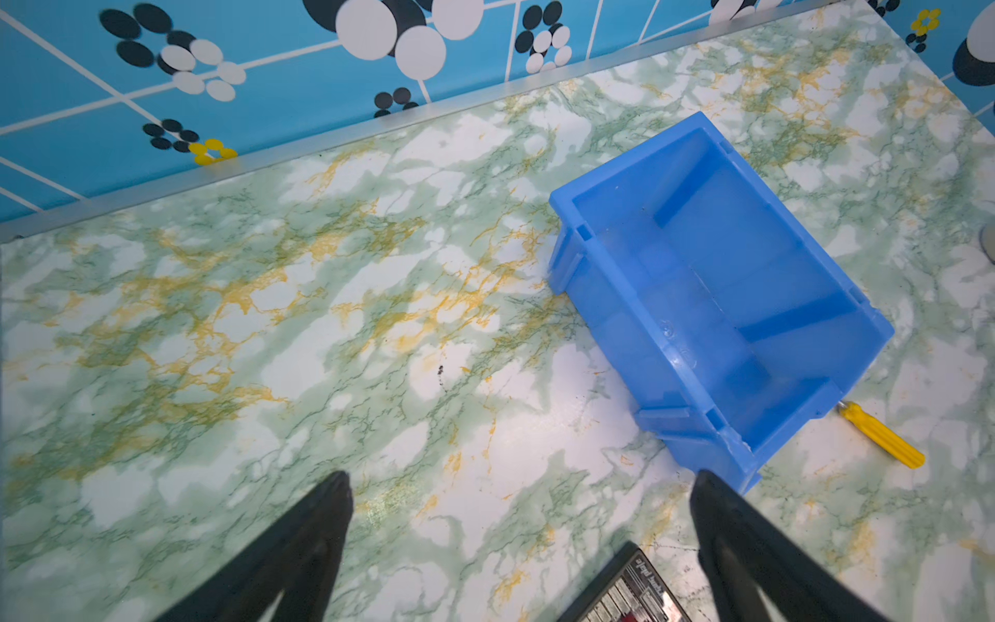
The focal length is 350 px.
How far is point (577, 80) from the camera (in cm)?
43.6
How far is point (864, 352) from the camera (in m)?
0.26
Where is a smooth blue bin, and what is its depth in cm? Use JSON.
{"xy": [737, 331], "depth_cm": 34.5}
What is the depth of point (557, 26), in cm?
42.0
